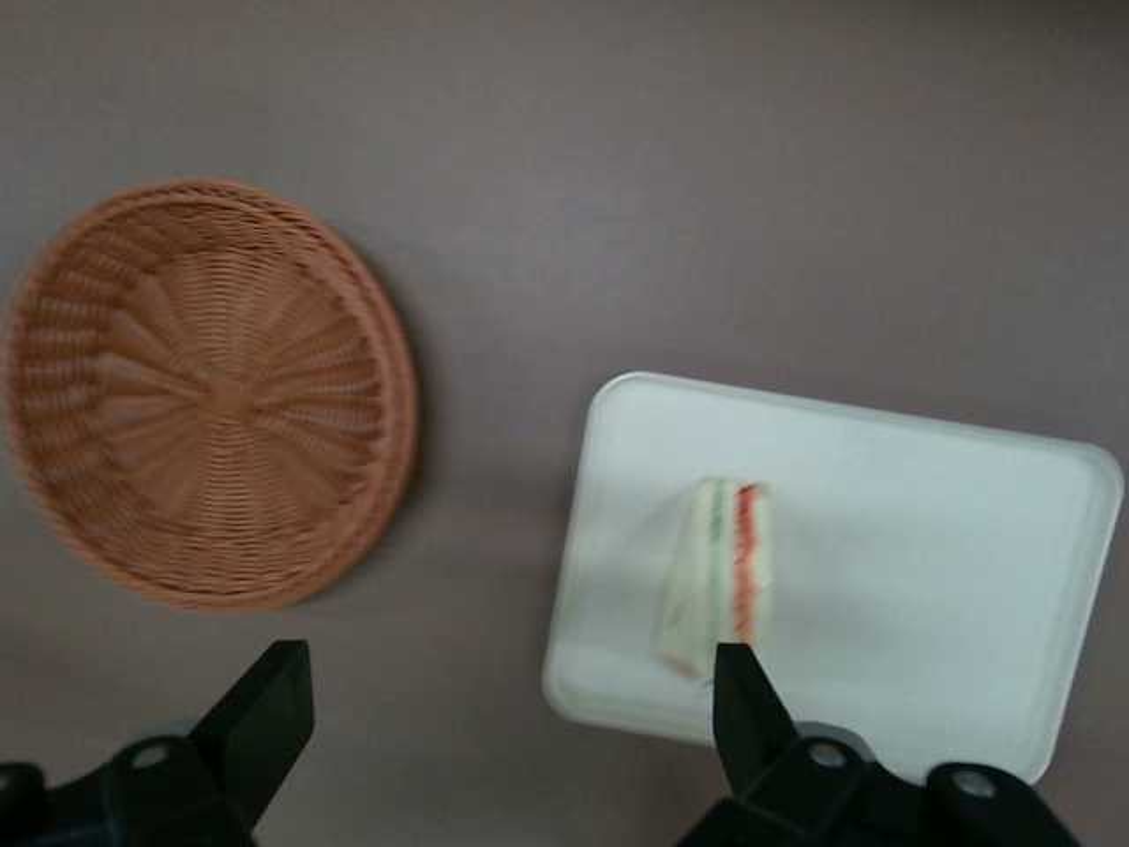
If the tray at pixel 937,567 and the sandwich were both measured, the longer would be the tray.
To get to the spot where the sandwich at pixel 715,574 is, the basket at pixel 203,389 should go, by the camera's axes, 36.9 centimeters to the right, 12.9 centimeters down and 3.3 centimeters back.
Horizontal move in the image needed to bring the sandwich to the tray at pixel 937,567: right.
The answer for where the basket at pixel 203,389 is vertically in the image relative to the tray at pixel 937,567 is up.
